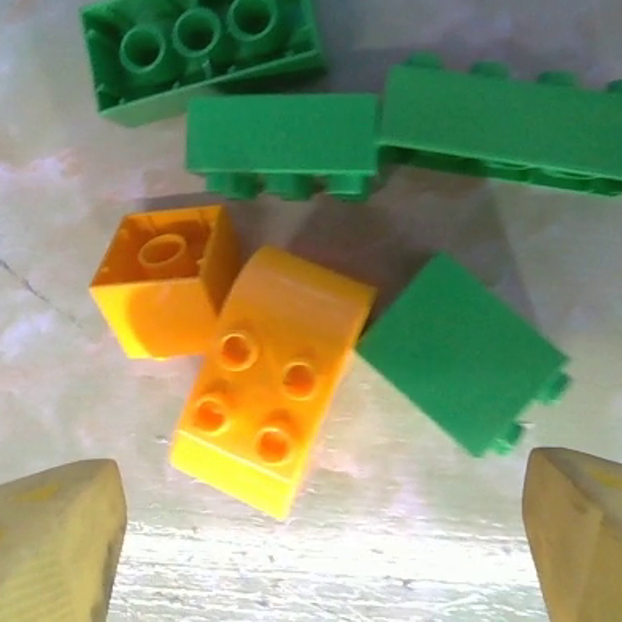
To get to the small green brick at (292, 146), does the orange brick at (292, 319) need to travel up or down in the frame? up
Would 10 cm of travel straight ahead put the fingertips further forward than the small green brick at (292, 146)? yes
